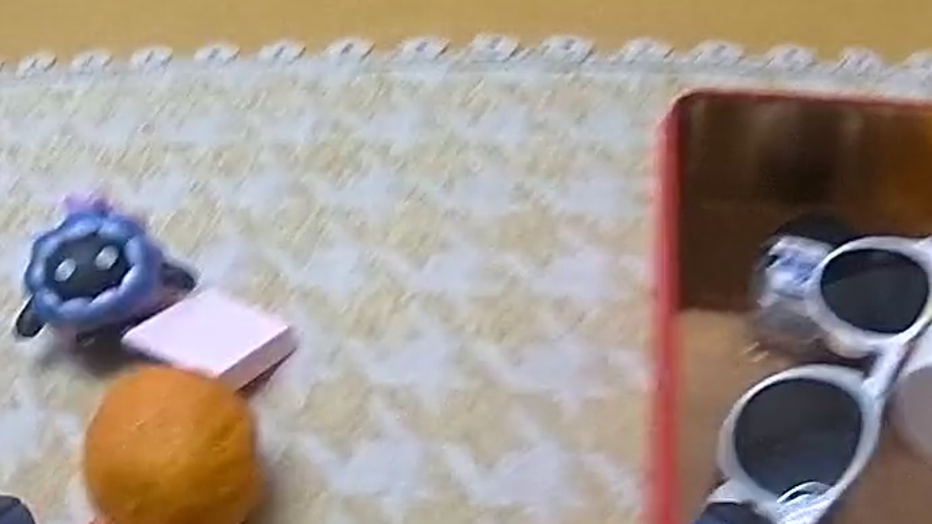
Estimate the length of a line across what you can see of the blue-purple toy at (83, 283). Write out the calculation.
Actual span ≈ 4.6 cm
Edge pixels: (36, 235), (129, 329)
Span in pixels = √((129 − 36)² + (329 − 235)²) = 132 px
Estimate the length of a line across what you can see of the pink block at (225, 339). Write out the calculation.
Actual span ≈ 4.8 cm
Edge pixels: (154, 315), (285, 360)
Span in pixels = √((285 − 154)² + (360 − 315)²) = 139 px
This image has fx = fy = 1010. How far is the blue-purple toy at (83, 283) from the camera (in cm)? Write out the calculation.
Depth = focal length × actual span / span in pixels = 1010 × 4.6 / 132 = 35.2 cm
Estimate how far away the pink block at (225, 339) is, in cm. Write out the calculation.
Depth = focal length × actual span / span in pixels = 1010 × 4.8 / 139 = 34.9 cm
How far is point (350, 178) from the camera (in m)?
0.403
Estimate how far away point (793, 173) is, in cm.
33.0
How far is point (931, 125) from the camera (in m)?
0.303
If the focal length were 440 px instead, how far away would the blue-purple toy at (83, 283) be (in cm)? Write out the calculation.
Depth = focal length × actual span / span in pixels = 440 × 4.6 / 132 = 15.3 cm
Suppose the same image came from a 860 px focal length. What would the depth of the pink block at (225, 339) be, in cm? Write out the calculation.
Depth = focal length × actual span / span in pixels = 860 × 4.8 / 139 = 29.7 cm
